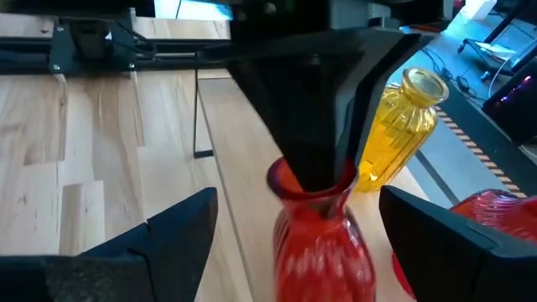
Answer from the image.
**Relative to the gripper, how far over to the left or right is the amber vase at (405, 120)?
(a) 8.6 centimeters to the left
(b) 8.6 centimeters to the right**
(b)

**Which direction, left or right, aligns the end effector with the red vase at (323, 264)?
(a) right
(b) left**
(a)

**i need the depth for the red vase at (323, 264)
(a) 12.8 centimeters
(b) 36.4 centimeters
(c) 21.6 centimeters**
(a)

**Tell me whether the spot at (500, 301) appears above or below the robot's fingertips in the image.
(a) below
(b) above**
(a)

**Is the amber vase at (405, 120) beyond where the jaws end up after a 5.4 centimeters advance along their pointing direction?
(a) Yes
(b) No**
(a)

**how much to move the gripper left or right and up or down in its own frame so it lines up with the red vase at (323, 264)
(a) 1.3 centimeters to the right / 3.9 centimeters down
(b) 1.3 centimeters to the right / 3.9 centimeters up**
(a)

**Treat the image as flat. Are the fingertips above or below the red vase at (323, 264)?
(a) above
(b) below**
(a)

